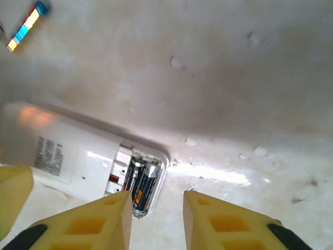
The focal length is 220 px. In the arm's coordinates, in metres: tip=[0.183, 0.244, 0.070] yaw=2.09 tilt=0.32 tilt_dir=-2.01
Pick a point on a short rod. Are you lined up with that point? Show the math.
Short rod: pixel (27, 19)
Going straight down, the gripper lands at: (174, 151)
Error right in the image ≈ -0.102 m
Error up in the image ≈ 0.092 m
Image right, in the arm's axes = (cos(yaw), sin(yaw)) = (cos(2.09), sin(2.09)) = (-0.496, 0.868)
Image up, in the arm's axes = (-sin(yaw), cos(yaw)) = (-0.868, -0.496)
Move = error right × image right + error up × image up = -0.102 × (-0.496, 0.868) + 0.092 × (-0.868, -0.496) = (-0.029, -0.134) m
Target = tip + move = (0.183, 0.244) + (-0.029, -0.134) = (0.154, 0.110) m
Length of the move = √((-0.029)² + (-0.134)²) = 0.137 m
Lined up (within 0.02 m)? 0.137 ≥ 0.02, so no
